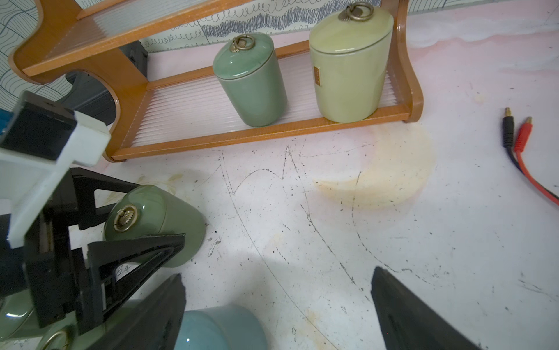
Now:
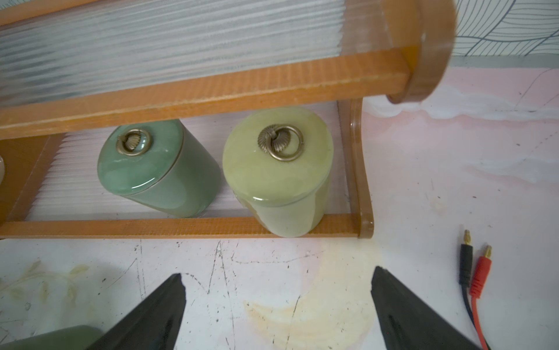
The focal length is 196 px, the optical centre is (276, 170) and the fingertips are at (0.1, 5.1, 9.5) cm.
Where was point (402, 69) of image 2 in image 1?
out of view
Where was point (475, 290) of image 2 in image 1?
[519, 147]
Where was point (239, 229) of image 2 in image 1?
[307, 125]
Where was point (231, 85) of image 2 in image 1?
out of view
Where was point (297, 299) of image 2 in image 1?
[359, 174]
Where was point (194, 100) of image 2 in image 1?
out of view
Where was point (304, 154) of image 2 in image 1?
[373, 17]
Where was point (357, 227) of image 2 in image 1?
[408, 110]
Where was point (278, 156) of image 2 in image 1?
[356, 17]
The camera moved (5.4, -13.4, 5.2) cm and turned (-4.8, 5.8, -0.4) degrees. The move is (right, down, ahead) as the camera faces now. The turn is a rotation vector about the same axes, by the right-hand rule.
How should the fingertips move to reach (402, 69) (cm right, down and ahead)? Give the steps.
Match in image 1: out of view, so can't triangulate
Depth ≈ 7.9 cm
Right of the camera ≈ 5.1 cm
Down from the camera ≈ -3.8 cm
Offset = (right, down, depth) − fingertips = (5.1, -3.8, 7.9) − (0.1, 5.1, 9.5) = (5.0, -8.9, -1.6) cm
Would the fingertips close on that exact spot? no
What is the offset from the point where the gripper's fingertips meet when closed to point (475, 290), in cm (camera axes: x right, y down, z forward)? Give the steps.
Match in image 1: (519, 147)
Lens distortion: small
Corrected for the turn = (519, 147) rotated by (4.8, -5.8, 0.4) degrees = (477, 135)
Shift in y = 135 − 290 = -155 px
Pixels from centre = 135 − 170 = -35 px
Depth = (focal length × move down − pixels from centre × move ahead) ÷ shift = (196 × (-13.4) − (-35) × 5.2) ÷ (-155) = (-2626.4 − (-182)) ÷ (-155) = -2444.4 ÷ (-155) = 15.8 cm
Right of the camera ≈ 16.1 cm
Down from the camera ≈ 9.0 cm
Offset = (right, down, depth) − fingertips = (16.1, 9.0, 15.8) − (0.1, 5.1, 9.5) = (16.0, 3.9, 6.3) cm
Would the fingertips close on that exact spot? no
